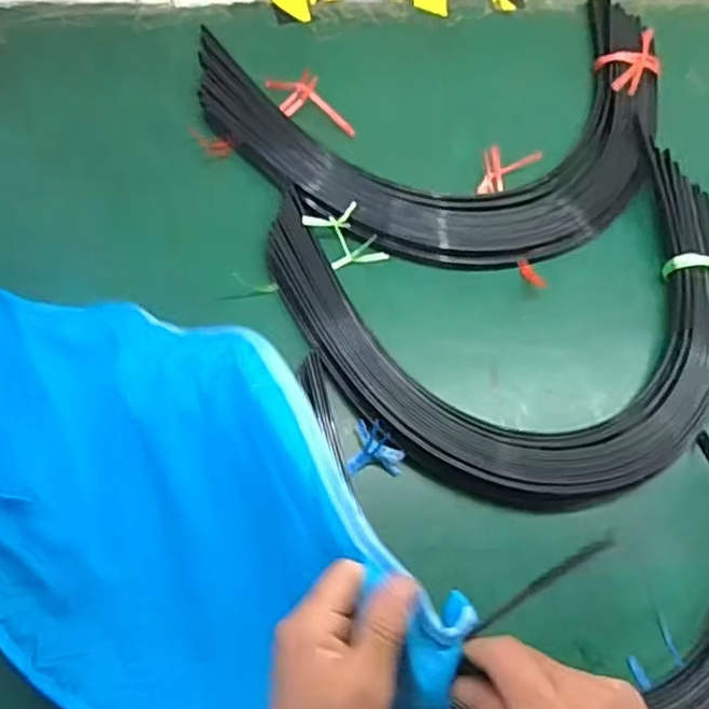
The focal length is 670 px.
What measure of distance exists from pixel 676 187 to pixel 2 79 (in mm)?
812

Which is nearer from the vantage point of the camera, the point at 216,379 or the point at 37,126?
the point at 216,379

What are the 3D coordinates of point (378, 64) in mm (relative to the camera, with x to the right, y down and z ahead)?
(24, -364, 901)

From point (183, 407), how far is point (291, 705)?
27.3cm

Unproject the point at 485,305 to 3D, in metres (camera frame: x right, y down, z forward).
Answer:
(0.141, -0.051, 0.772)

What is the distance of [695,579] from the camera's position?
0.661m

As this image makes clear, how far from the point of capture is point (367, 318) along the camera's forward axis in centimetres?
74.3

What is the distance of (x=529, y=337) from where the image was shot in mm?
769

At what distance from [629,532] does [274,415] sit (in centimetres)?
41.0

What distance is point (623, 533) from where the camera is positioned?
0.671m

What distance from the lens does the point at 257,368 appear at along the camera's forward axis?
49.3 centimetres

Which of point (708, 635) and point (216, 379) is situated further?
point (708, 635)

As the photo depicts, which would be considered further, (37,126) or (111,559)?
(37,126)

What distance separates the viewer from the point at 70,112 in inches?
31.99

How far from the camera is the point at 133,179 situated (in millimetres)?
789

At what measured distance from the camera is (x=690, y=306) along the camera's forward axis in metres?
0.790

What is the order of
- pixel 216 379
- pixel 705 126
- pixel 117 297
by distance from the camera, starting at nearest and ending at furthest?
1. pixel 216 379
2. pixel 117 297
3. pixel 705 126

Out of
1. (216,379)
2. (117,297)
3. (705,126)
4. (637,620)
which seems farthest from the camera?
(705,126)

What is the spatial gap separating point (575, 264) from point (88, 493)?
0.591 metres

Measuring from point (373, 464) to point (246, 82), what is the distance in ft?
1.621

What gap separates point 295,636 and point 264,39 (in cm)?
78.5

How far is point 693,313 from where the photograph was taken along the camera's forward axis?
78.8 centimetres

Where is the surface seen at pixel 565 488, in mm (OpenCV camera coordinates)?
(207, 137, 682)
